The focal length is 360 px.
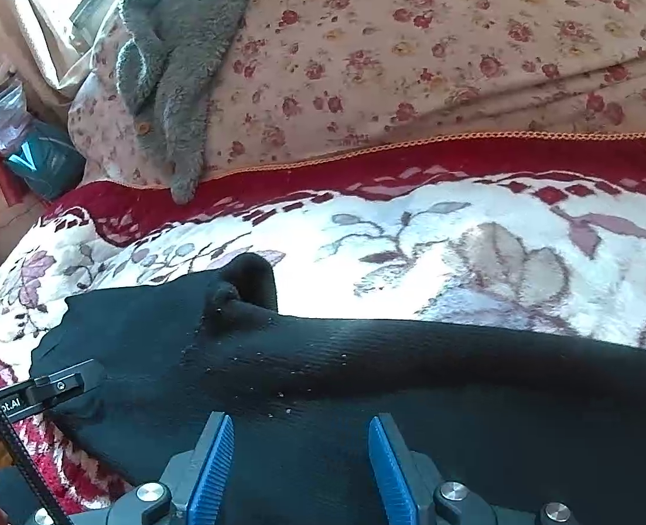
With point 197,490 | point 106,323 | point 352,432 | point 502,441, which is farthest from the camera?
point 106,323

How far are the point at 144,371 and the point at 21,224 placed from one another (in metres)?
1.515

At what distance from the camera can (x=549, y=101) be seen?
301 mm

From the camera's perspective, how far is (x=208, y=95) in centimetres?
52.7

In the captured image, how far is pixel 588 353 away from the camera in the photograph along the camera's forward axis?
0.106m

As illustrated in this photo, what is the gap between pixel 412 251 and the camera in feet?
0.745

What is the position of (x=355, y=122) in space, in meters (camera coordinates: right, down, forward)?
(0.042, -0.174, 0.423)

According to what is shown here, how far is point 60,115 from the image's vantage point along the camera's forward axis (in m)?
0.877

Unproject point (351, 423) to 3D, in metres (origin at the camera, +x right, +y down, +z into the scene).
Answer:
(0.012, 0.062, 0.130)

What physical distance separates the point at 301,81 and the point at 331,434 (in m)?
0.442

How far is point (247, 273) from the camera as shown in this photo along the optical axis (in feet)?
0.677

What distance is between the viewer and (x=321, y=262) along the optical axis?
0.262m

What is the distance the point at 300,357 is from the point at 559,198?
0.727 ft

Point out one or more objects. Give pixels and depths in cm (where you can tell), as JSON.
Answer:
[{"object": "fleece garment", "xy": [181, 33], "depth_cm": 48.2}, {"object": "blanket", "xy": [409, 231], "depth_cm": 24.6}, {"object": "pants", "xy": [439, 377], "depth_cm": 12.8}, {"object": "quilt", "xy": [496, 33]}]

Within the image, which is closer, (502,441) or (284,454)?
(502,441)

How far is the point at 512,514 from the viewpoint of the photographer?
6.1 cm

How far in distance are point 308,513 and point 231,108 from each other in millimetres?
538

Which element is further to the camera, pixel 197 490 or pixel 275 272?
pixel 275 272
